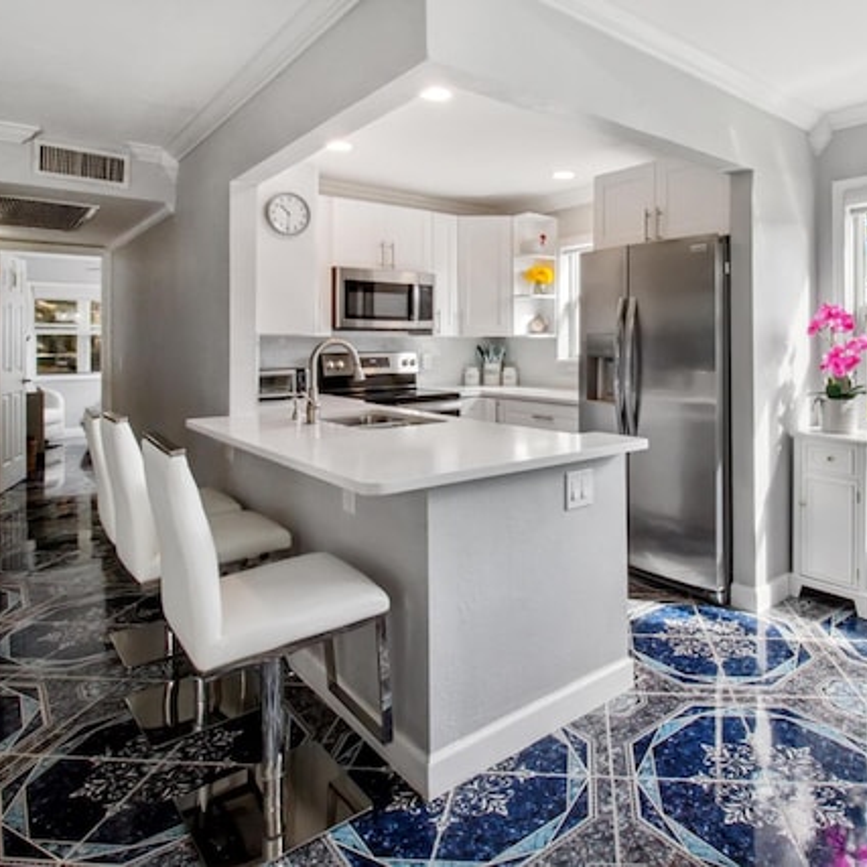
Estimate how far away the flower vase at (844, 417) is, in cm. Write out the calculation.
Opposite edges: (821, 415), (860, 415)
Real size ≈ 19.4 cm
Size in pixels = 860 - 821 = 39 px
Focal length ≈ 690 px
Distance = focal length · real size / size in pixels = 690 · 19.4 / 39 = 343.2 cm
